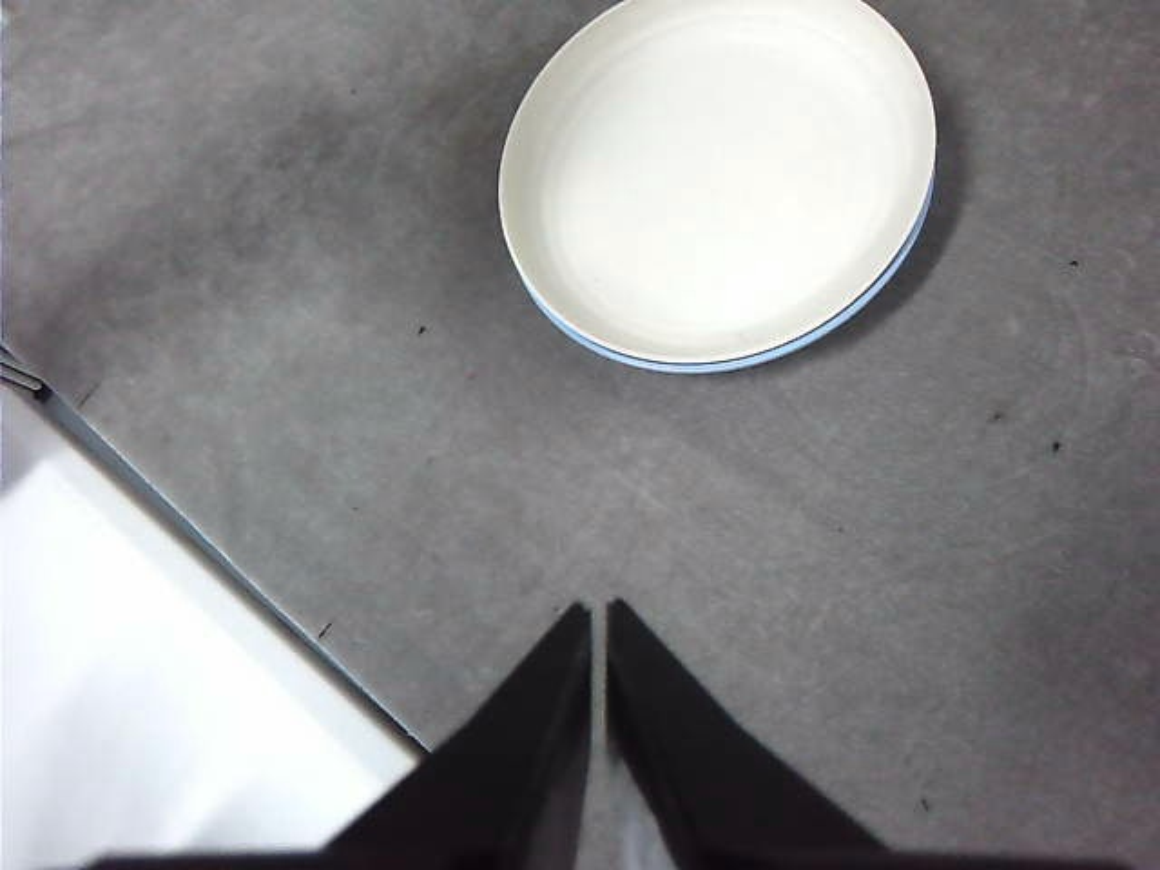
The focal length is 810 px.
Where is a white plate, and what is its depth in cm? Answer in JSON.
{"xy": [718, 164], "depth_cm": 40.5}
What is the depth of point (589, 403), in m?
0.391
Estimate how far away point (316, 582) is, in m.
0.397
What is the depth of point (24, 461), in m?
0.470
